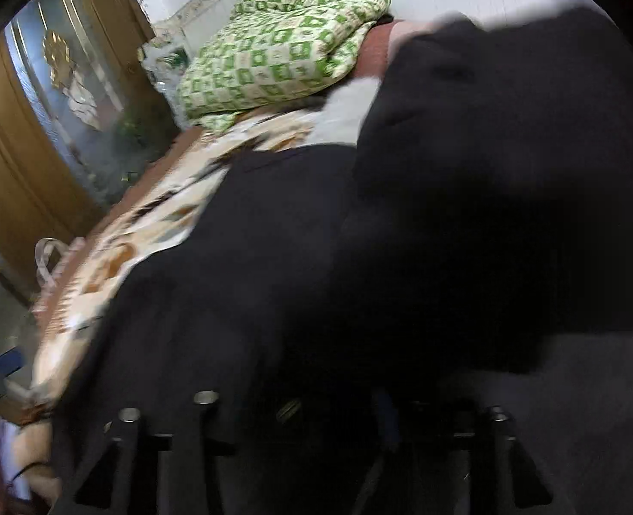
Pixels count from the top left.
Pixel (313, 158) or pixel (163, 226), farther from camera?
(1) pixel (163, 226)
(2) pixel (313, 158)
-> (1)
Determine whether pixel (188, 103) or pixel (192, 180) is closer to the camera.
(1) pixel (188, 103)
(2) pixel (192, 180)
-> (2)
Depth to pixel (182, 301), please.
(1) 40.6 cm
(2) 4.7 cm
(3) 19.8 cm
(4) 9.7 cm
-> (3)
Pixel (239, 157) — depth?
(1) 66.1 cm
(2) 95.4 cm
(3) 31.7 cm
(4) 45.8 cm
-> (3)
